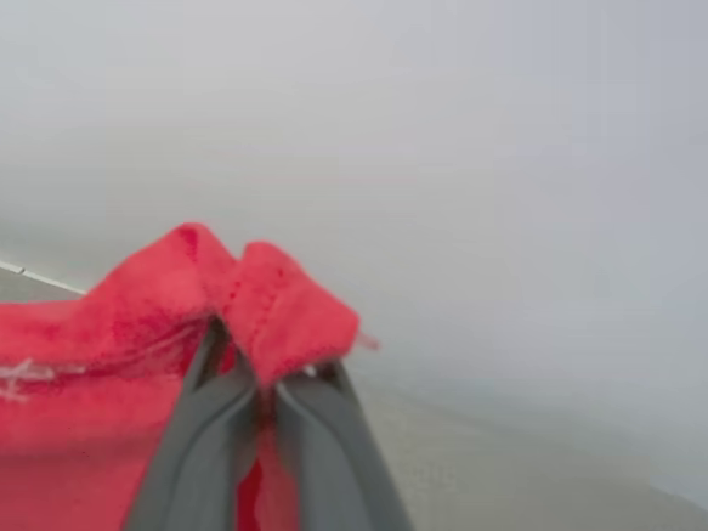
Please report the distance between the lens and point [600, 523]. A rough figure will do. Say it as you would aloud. forty-six centimetres
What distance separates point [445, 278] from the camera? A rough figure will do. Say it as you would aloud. sixty-one centimetres
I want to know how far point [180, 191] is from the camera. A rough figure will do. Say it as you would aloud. sixty-two centimetres
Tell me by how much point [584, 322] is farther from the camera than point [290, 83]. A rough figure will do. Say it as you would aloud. nine centimetres
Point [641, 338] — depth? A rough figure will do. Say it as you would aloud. sixty centimetres
